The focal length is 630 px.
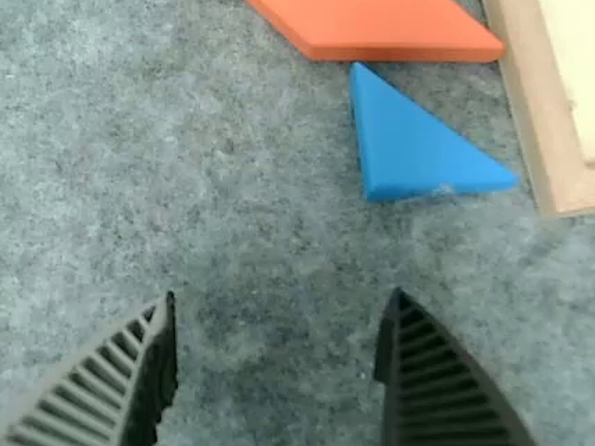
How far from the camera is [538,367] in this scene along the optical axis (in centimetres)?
14.9

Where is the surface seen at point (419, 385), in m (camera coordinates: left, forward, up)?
(-0.020, 0.103, -0.026)

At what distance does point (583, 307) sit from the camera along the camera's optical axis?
15.3 centimetres

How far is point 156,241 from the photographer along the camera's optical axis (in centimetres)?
15.0

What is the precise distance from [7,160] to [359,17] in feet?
0.31

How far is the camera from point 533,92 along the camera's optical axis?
15.7cm

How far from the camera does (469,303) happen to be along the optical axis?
0.496 feet

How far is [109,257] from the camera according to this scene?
0.15 m

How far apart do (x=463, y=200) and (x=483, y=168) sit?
11mm

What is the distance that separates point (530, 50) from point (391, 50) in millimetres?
33

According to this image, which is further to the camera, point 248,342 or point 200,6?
point 200,6

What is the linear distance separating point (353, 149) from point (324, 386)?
0.06m

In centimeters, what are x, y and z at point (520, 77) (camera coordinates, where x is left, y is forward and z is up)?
(-5.4, 15.8, 3.5)

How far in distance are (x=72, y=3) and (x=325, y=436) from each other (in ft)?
0.42

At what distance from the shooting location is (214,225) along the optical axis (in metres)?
0.15

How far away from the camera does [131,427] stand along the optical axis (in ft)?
0.30

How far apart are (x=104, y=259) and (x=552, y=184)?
10.7 centimetres

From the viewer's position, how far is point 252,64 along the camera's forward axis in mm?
163

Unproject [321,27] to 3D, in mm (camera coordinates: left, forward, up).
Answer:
(-6, 158, 48)
